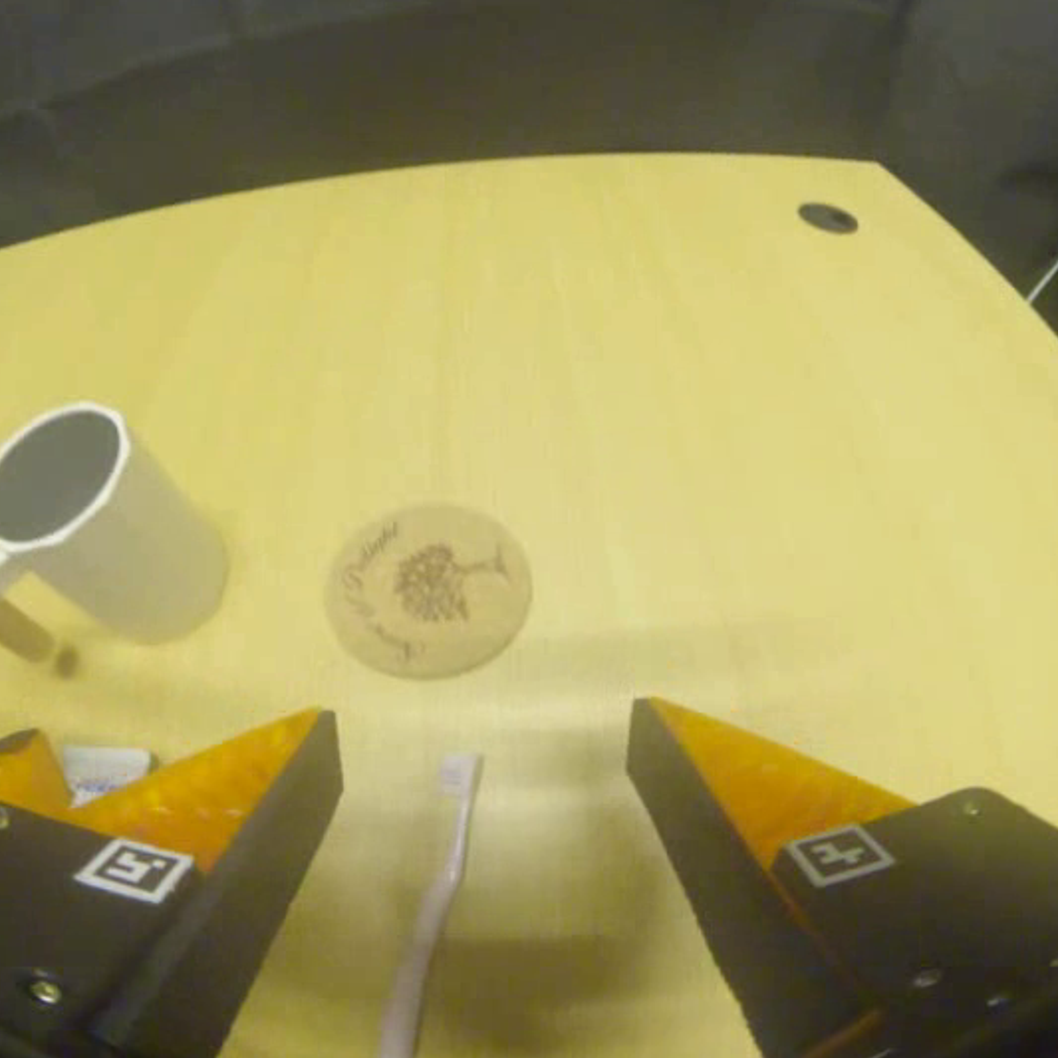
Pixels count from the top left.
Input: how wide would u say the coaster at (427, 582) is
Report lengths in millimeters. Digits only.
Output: 91
